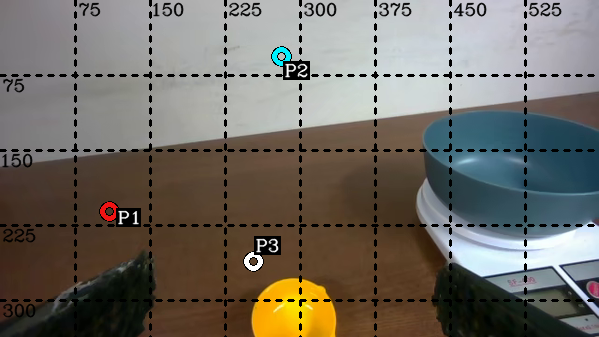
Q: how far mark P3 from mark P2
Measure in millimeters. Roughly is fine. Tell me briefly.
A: Close to 384 mm.
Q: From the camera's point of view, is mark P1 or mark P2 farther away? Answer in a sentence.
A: Mark P2 is further.
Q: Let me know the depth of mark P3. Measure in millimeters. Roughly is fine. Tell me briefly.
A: About 329 mm.
